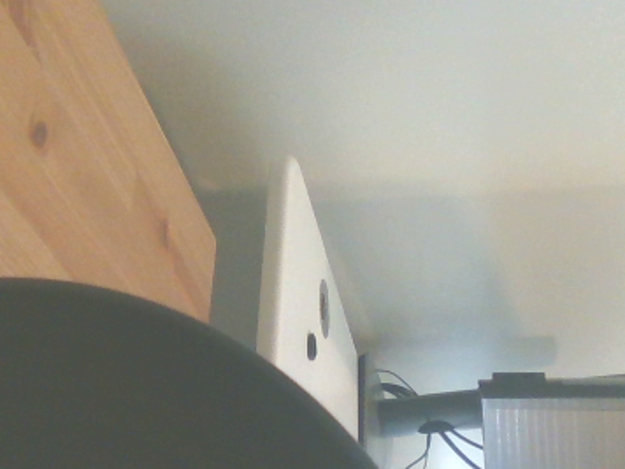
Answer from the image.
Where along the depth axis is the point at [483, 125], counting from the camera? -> 4.0 feet.
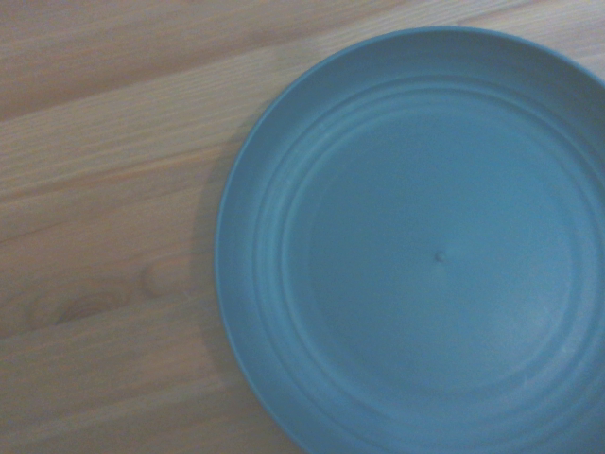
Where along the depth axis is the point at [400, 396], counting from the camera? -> 0.8 feet.
